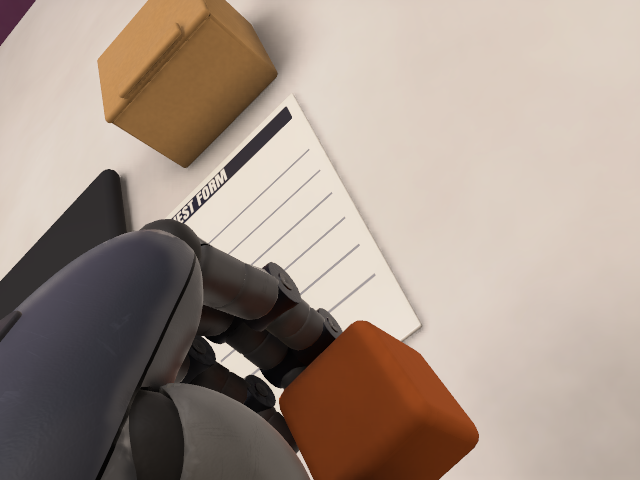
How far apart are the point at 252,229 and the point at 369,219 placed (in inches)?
4.70

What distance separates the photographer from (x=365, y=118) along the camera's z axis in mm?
462

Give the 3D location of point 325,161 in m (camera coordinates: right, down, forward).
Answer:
(0.004, -0.063, 0.467)

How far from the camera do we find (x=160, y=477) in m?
0.09

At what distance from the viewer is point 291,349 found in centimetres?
19.1

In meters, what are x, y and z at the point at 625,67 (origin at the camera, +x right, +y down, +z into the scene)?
(0.175, -0.099, 0.336)

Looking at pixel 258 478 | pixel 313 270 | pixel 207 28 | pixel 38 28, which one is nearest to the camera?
pixel 258 478

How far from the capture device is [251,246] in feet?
1.58

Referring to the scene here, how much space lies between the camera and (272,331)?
18.3 cm

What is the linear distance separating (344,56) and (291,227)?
0.17m

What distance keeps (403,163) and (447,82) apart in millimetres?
67

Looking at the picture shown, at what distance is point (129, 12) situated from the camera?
93.0 cm

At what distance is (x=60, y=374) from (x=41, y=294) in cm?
3.0

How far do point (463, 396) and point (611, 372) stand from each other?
0.249 ft

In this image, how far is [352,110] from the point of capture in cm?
47.6

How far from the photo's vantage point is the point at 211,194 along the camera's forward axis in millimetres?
553

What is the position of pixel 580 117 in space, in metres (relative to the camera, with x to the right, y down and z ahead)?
(0.152, -0.071, 0.341)

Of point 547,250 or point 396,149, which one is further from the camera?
point 396,149

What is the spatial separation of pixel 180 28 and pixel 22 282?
0.38 metres

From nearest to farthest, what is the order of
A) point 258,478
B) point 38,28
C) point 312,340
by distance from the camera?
point 258,478 → point 312,340 → point 38,28

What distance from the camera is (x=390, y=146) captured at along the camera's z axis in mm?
431

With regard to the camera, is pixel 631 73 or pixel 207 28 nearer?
pixel 631 73

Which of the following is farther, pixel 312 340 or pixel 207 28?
pixel 207 28
